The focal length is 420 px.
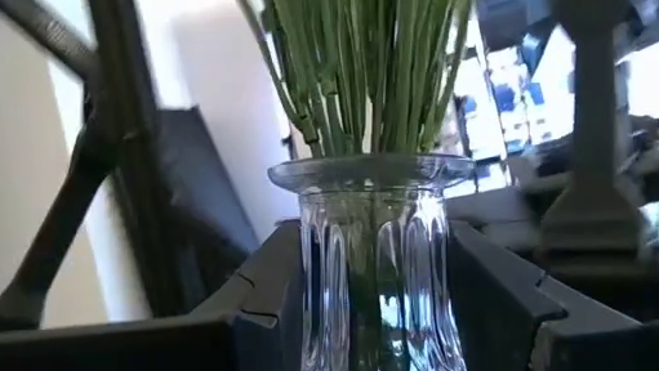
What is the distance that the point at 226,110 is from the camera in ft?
11.136

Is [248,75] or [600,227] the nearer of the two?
[600,227]

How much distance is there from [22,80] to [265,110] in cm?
152.6

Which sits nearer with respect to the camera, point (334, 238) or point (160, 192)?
point (334, 238)

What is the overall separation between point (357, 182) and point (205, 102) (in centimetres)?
356.5

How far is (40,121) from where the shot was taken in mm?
2586

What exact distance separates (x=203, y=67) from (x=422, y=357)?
3644 millimetres

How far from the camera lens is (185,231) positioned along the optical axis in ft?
1.236

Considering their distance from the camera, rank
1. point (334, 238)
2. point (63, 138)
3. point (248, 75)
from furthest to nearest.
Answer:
point (248, 75)
point (63, 138)
point (334, 238)

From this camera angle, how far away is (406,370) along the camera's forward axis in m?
0.086

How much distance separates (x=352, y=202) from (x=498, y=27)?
3.271 metres

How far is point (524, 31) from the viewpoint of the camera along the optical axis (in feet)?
9.370

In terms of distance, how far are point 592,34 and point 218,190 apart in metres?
3.134

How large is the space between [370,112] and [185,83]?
12.041 feet

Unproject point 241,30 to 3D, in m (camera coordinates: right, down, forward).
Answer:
(-0.697, -1.243, 3.335)

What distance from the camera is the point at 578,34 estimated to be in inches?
13.53

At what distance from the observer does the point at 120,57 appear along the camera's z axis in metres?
0.375

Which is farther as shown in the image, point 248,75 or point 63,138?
point 248,75

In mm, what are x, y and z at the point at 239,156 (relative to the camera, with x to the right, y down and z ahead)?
(-714, -234, 3374)

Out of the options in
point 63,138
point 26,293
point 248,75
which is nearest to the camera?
point 26,293

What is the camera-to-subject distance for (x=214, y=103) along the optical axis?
342.1cm

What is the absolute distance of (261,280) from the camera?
73 millimetres

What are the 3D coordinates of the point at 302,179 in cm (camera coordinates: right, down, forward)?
(-0.6, -0.1, 9.2)
